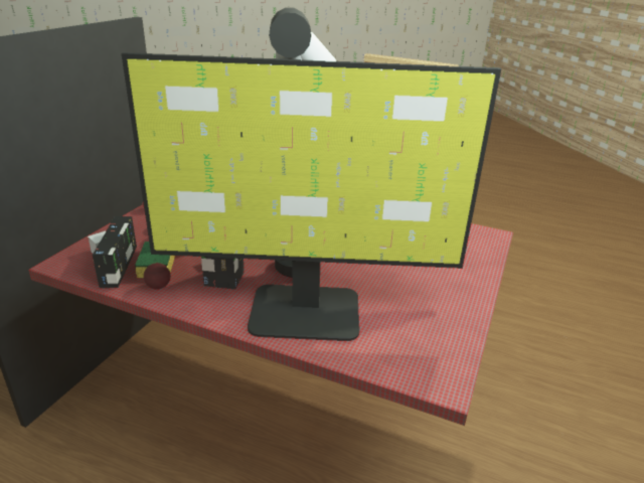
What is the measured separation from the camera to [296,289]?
1063mm

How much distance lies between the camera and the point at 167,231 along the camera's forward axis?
3.268ft

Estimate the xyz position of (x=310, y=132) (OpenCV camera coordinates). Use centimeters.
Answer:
(-2.0, -18.5, 89.1)

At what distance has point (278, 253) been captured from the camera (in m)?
1.011

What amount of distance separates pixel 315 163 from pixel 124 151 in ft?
3.205

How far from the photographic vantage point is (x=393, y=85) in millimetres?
848

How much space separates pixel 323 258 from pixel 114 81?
96.9cm

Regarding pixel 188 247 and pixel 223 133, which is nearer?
pixel 223 133

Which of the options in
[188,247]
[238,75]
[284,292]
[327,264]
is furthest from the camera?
[327,264]

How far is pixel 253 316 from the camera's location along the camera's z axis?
1.053 metres

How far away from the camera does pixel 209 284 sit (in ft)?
3.776

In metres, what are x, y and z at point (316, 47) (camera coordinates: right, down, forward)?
(-0.010, -0.361, 0.980)

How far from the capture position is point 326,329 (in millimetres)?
1025

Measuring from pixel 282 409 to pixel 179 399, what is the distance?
0.326 m

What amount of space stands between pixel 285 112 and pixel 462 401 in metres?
0.569

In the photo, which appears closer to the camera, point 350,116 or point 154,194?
point 350,116

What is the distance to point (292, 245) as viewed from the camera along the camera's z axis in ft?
3.285
